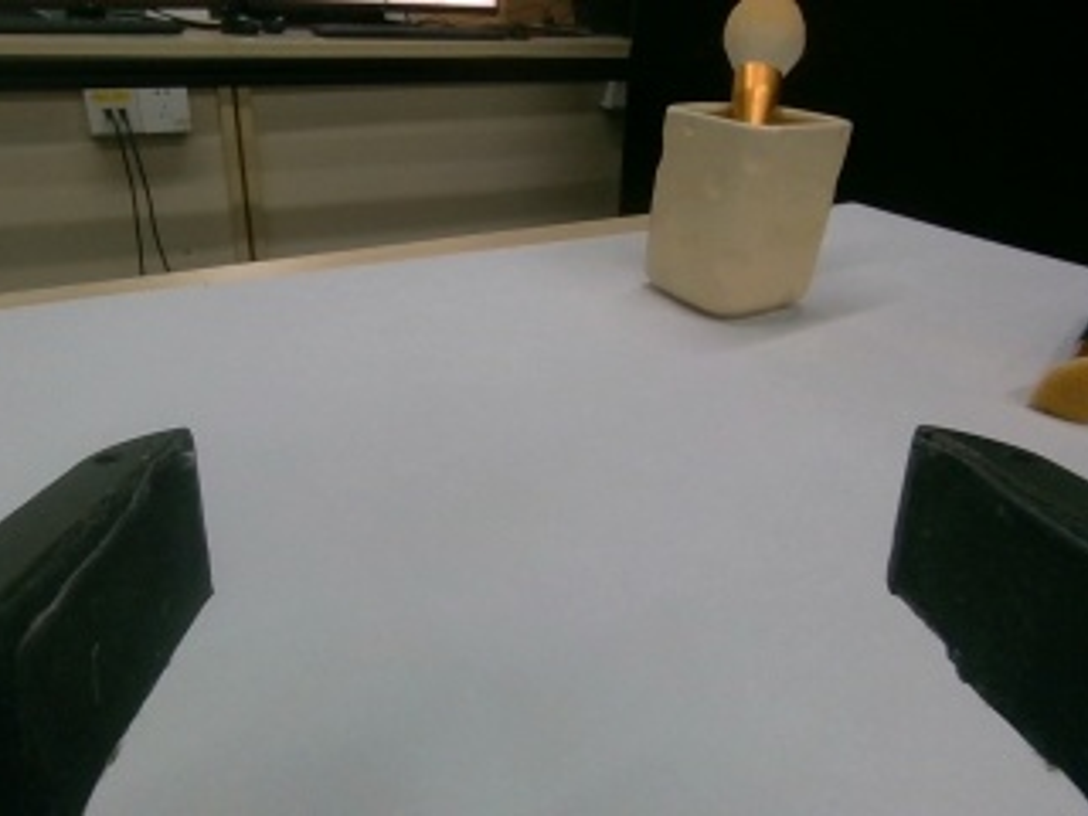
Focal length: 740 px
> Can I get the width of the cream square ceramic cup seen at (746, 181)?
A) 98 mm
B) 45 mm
A) 98 mm
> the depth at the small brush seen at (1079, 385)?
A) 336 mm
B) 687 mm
A) 336 mm
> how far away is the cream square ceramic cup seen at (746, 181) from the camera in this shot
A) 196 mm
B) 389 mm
B) 389 mm
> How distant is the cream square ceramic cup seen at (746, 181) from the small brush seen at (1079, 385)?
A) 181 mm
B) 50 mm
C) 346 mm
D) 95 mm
A) 181 mm
